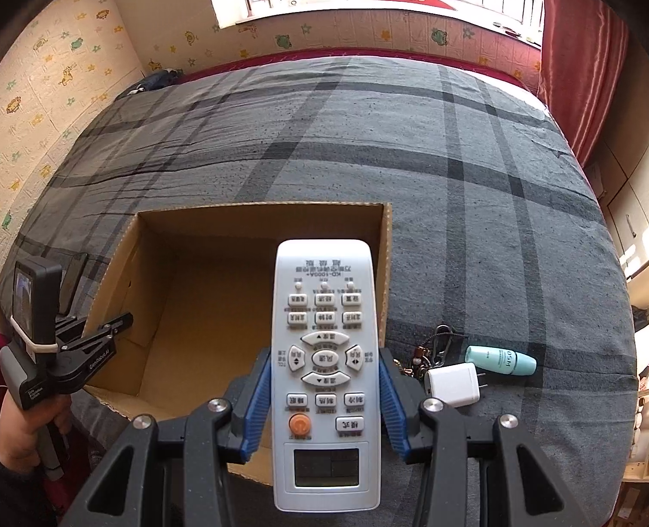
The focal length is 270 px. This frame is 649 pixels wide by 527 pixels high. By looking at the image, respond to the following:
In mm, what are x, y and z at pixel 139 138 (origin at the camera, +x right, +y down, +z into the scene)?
(-610, -432, 653)

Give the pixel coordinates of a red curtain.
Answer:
(584,75)

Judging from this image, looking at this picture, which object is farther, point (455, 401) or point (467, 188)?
point (467, 188)

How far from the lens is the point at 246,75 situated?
0.707m

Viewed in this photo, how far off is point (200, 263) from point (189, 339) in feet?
0.351

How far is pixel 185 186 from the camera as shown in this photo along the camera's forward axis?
45.8 cm

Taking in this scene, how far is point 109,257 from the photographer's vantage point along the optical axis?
39.7cm

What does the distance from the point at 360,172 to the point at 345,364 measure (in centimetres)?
35.2

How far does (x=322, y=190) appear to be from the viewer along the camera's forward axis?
15.12 inches

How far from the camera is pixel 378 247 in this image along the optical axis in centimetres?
23.8

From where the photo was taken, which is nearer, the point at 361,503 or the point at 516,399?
the point at 361,503

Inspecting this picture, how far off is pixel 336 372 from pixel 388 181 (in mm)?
339

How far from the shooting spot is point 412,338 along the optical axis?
26.2cm

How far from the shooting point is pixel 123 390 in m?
0.235

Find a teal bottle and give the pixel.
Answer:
(500, 360)

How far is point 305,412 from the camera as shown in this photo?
97 mm

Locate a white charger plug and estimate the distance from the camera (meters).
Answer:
(453, 384), 0.210 meters

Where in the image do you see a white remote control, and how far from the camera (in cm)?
[324,367], 10.3 cm

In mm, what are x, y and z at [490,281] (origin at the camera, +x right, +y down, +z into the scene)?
(202, 17, 278)

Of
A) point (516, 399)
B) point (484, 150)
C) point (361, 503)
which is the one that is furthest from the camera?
point (484, 150)

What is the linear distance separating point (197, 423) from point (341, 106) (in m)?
0.613
